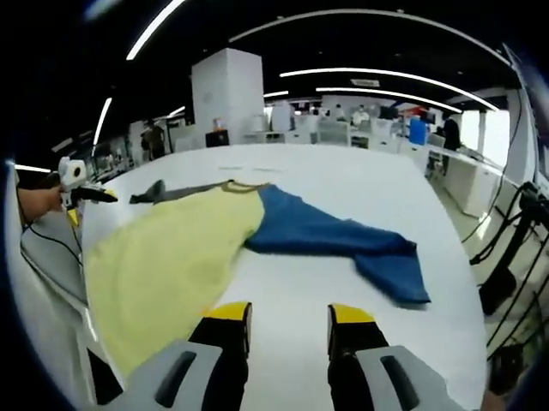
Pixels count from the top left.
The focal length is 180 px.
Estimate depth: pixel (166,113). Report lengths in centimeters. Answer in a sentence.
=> By my estimate, pixel (166,113) is 418.0 cm from the camera.
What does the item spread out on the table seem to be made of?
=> Soft fabric
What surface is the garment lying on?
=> It is lying on a large, smooth white table.
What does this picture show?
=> A long-sleeved shirt with a yellow body and a blue sleeve lies spread on a white table in front of a gripper with yellow-tipped fingers, with a large office-like room behind it.
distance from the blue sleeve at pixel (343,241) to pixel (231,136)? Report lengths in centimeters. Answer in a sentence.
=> The real-world distance between the blue sleeve at pixel (343,241) and pixel (231,136) is approximately 306.3 cm.
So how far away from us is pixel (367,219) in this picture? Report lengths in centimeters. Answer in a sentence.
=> Looking through the camera, pixel (367,219) is about 27.7 cm away.
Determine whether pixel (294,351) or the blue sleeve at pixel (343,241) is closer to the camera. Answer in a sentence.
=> Between the blue sleeve at pixel (343,241) and pixel (294,351), the nearer to the camera turns out to be pixel (294,351).
